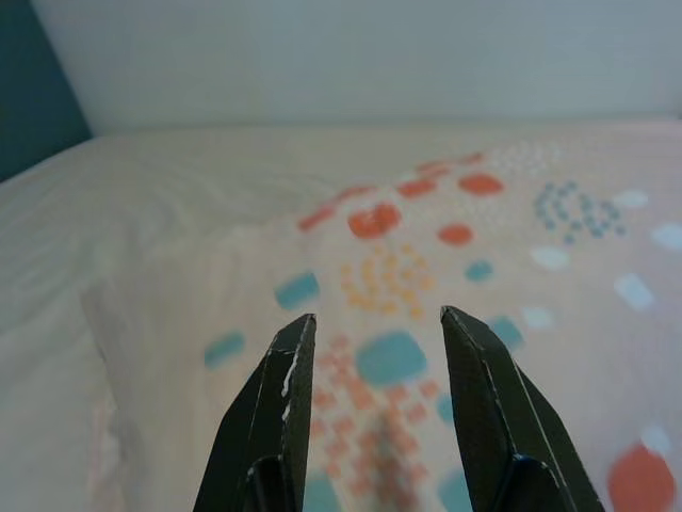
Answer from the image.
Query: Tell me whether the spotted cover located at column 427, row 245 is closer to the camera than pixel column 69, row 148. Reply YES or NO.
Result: YES
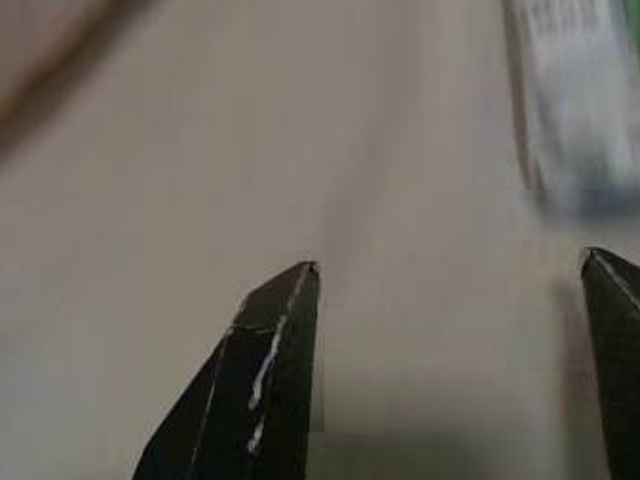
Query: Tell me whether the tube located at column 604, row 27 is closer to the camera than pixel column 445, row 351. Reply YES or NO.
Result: NO
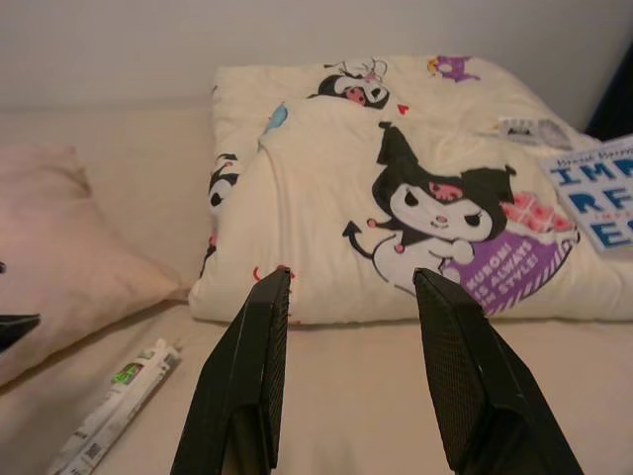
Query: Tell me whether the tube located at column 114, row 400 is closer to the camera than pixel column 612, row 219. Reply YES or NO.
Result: YES
